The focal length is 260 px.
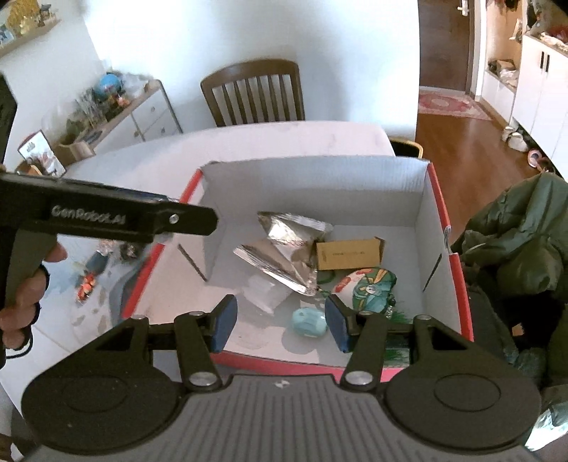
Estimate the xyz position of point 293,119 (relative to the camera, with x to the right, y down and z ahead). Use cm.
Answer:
(5.0, -53.5, 112.8)

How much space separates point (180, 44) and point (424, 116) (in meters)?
1.981

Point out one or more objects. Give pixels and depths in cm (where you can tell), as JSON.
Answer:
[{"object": "green patterned pouch", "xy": [369, 288], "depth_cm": 22.7}, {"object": "pale blue oval case", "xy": [309, 322], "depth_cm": 25.0}, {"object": "wooden chair", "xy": [254, 92], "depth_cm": 107.0}, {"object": "red cardboard box", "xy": [312, 178], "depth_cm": 29.8}, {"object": "green jacket", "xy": [515, 242]}, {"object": "small tan carton", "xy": [348, 252], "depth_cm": 27.7}]

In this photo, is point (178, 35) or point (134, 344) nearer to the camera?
point (134, 344)

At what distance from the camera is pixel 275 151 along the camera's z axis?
48.7 cm

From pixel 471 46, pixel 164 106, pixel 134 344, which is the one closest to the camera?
pixel 134 344

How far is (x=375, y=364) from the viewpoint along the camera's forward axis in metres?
0.060

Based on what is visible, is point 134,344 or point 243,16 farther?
point 243,16

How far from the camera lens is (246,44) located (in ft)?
3.100

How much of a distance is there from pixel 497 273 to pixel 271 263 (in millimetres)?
533

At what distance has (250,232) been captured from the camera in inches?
14.38

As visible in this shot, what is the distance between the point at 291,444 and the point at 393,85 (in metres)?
1.314

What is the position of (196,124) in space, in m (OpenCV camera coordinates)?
(-0.479, -0.621, 1.327)

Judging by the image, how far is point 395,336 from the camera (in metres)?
0.080

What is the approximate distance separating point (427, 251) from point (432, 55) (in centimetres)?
278.6

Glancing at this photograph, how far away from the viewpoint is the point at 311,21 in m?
0.825

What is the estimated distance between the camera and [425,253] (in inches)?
10.06

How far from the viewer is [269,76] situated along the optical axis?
0.991 metres
